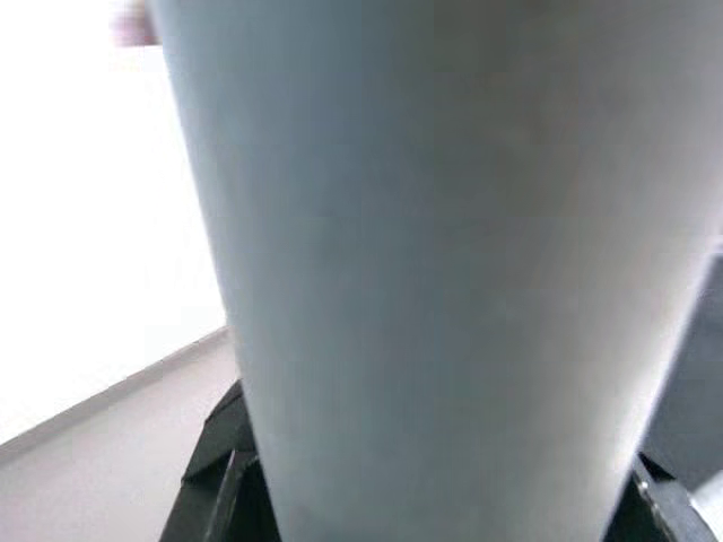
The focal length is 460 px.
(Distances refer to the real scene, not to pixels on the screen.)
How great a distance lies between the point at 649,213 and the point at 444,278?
19 mm

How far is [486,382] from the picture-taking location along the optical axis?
4.6 cm

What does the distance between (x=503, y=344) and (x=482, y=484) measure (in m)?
0.021

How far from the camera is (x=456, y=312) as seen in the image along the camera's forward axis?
0.042 metres

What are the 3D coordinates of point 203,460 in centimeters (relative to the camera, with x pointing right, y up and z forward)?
(-2.3, -2.8, 6.6)

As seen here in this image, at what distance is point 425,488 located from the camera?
5.4cm

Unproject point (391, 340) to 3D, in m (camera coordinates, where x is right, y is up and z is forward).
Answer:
(0.002, -0.007, 0.044)

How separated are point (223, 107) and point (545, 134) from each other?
0.028m

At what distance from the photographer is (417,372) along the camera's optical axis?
0.046 meters

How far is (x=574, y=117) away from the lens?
3.7 cm

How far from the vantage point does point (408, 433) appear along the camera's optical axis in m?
0.050

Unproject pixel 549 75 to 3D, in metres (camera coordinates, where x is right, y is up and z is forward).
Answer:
(0.014, 0.015, 0.036)

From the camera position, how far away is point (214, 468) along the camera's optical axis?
0.212 ft

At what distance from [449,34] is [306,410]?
0.041m

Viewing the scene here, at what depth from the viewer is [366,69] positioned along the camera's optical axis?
3.6 cm

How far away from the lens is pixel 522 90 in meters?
0.036
